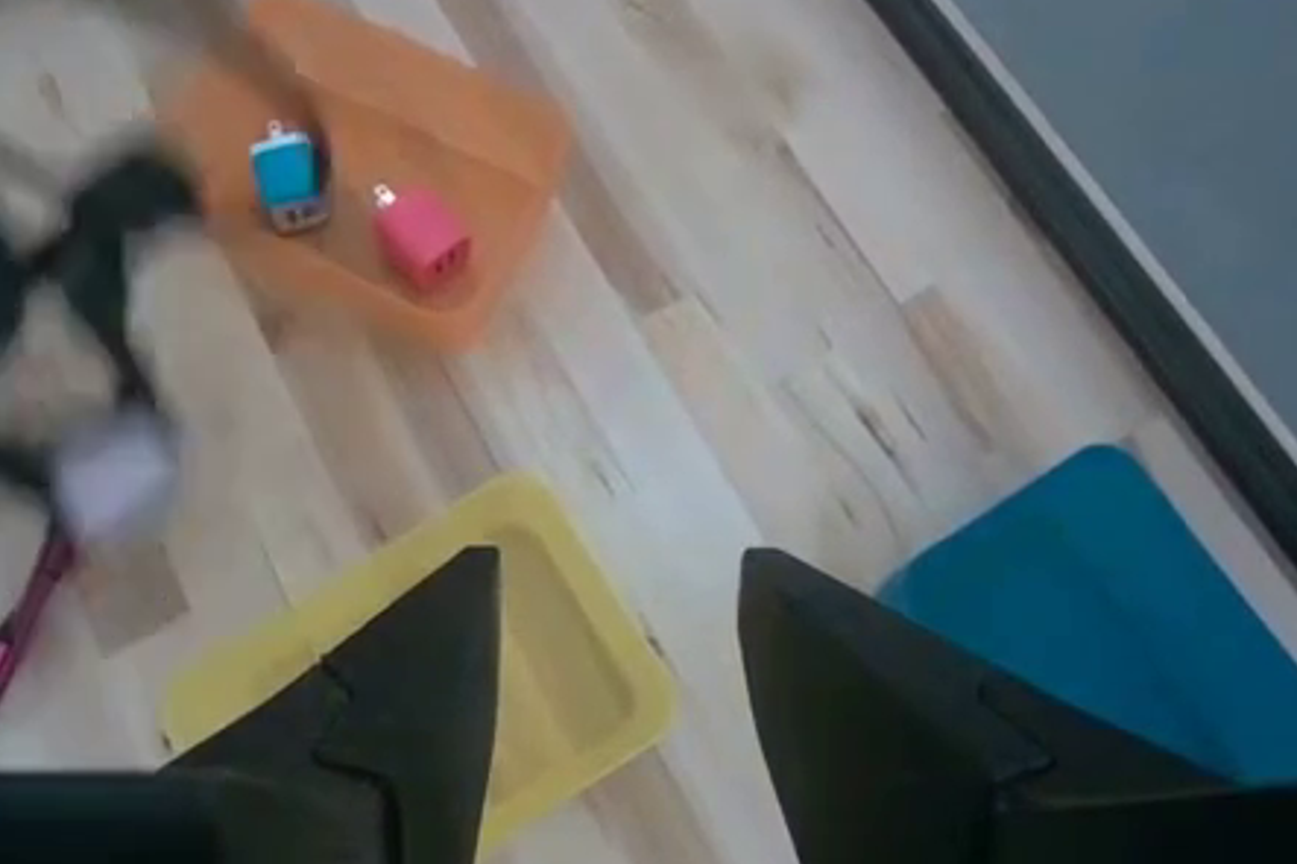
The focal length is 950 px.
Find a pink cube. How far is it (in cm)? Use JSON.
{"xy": [423, 235], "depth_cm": 48.1}
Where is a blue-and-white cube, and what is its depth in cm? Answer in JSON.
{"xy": [288, 174], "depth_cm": 49.1}
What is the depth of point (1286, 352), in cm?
141.2
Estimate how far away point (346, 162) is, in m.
0.53
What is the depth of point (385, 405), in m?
0.49
